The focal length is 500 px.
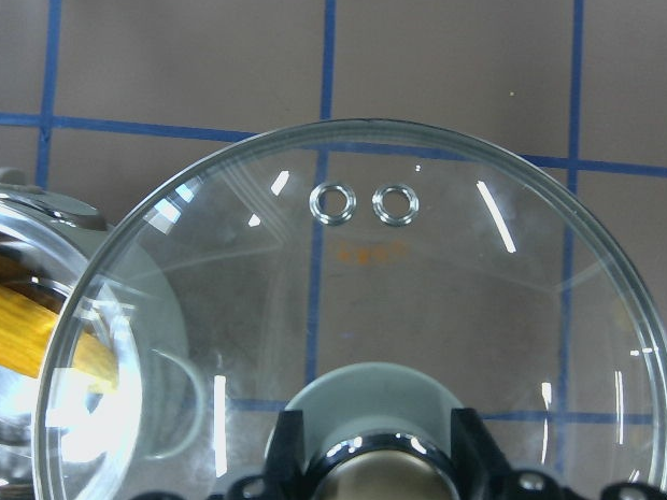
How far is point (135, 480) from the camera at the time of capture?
0.706ft

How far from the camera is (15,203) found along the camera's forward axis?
1.078ft

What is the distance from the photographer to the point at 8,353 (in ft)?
1.155

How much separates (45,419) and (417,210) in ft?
0.567

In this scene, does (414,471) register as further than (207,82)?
No

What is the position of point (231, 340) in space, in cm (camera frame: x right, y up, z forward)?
(-5.1, -4.6, 25.2)

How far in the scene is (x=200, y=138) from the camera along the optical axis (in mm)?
450

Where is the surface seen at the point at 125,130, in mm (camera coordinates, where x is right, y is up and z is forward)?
(-185, 106, 446)

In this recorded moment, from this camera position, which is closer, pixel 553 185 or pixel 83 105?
pixel 553 185

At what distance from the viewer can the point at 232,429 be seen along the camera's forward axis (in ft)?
0.869

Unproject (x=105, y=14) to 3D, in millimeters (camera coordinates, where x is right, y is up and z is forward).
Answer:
(-203, 210, 445)

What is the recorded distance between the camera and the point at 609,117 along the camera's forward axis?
478 millimetres

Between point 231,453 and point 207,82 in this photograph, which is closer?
point 231,453

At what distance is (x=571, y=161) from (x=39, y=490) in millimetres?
480

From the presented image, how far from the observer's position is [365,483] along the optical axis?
128mm

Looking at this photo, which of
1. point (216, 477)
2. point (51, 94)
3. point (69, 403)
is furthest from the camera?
point (51, 94)

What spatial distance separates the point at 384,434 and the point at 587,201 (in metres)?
0.423

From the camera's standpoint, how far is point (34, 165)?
1.446 ft

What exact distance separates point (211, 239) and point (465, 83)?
1.120 feet

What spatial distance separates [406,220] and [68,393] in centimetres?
15.8

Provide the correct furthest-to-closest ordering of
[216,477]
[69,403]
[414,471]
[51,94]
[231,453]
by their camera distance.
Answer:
1. [51,94]
2. [231,453]
3. [216,477]
4. [69,403]
5. [414,471]

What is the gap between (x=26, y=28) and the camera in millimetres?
441

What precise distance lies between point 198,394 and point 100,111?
313 mm
